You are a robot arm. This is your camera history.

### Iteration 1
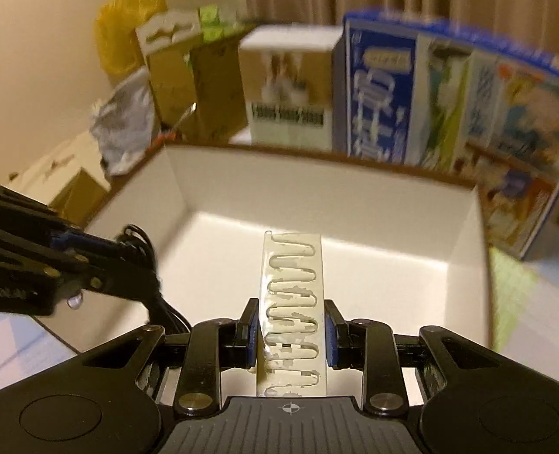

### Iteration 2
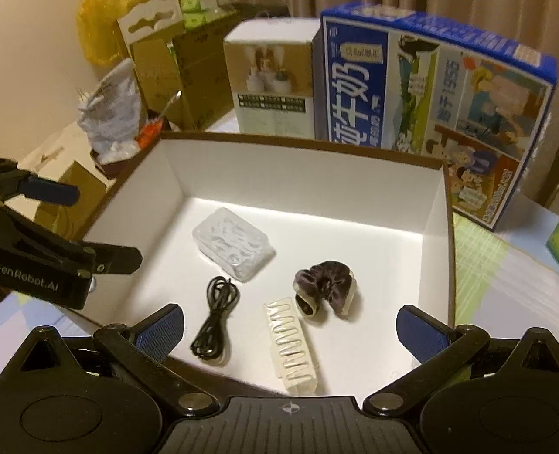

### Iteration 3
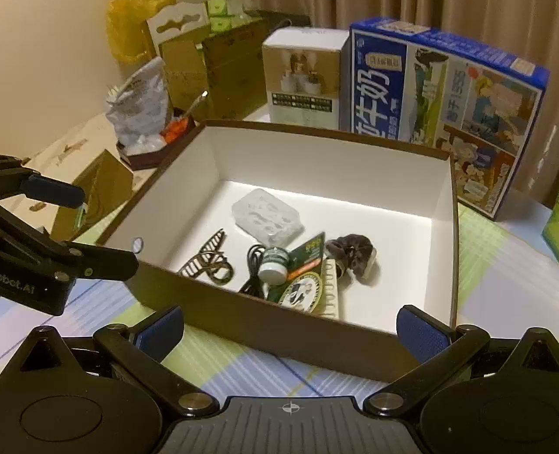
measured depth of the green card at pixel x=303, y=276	33.5 cm.
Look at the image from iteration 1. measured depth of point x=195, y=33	122.0 cm.
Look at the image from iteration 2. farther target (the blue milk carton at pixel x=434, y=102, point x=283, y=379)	The blue milk carton at pixel x=434, y=102.
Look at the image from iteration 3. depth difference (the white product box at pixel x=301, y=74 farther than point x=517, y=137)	17.7 cm.
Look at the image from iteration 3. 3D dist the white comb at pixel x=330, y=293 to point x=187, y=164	25.6 cm.
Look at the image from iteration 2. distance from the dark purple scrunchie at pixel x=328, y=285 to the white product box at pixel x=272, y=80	29.9 cm.
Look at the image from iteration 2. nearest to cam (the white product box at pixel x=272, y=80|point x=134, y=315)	Point x=134, y=315.
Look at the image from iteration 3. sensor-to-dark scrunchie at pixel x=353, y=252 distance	36.8 cm.
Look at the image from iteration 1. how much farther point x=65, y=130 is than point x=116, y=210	102.2 cm.
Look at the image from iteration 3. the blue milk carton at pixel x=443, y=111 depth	37.3 cm.
